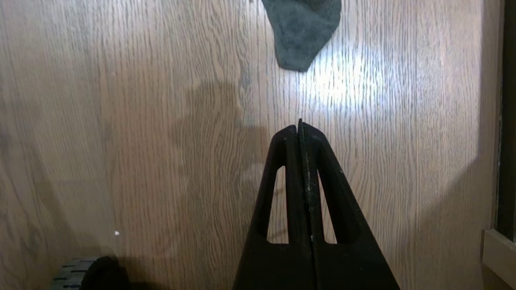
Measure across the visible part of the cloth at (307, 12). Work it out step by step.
Physical size ≈ 11.4 cm
Edges: (264, 7), (340, 17)
Size in the image = sqrt((340 - 264)^2 + (17 - 7)^2) = 77 px
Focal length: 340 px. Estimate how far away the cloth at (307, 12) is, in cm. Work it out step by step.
Distance from the camera = focal length * physical size / size in the image = 340 * 11.4 / 77 = 50.3 cm
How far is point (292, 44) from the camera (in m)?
0.498
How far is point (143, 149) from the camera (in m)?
0.549
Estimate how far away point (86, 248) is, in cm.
58.0
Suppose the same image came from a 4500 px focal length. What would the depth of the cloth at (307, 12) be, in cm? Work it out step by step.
Distance from the camera = focal length * physical size / size in the image = 4500 * 11.4 / 77 = 666.2 cm
